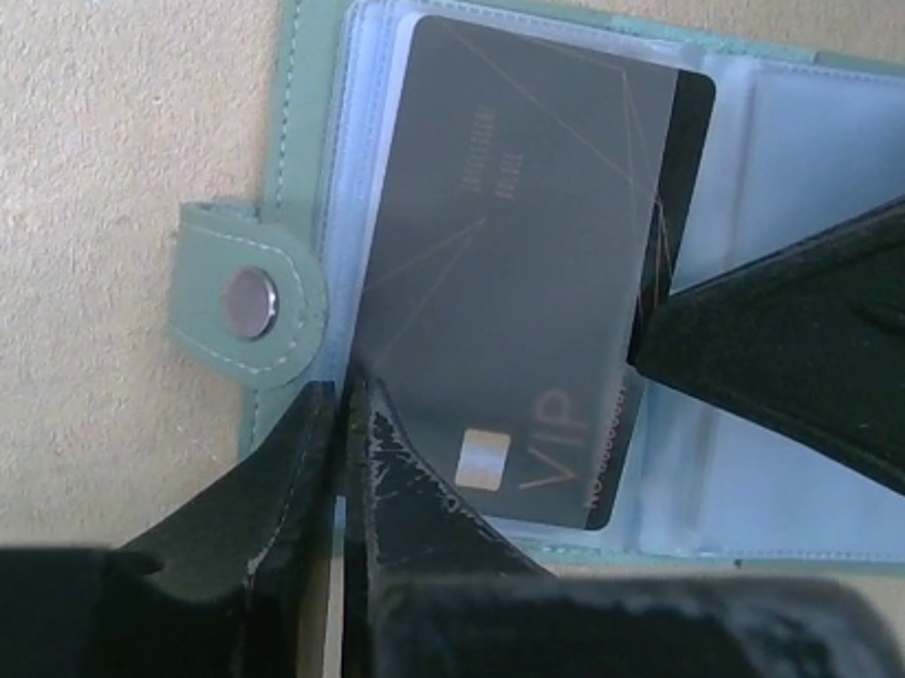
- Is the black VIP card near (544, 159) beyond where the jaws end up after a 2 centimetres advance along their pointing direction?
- yes
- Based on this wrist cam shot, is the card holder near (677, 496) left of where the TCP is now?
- no
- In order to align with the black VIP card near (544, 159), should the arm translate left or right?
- Right, no doubt.
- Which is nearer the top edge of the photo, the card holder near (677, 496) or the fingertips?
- The fingertips are closer to the top edge than the card holder near (677, 496).
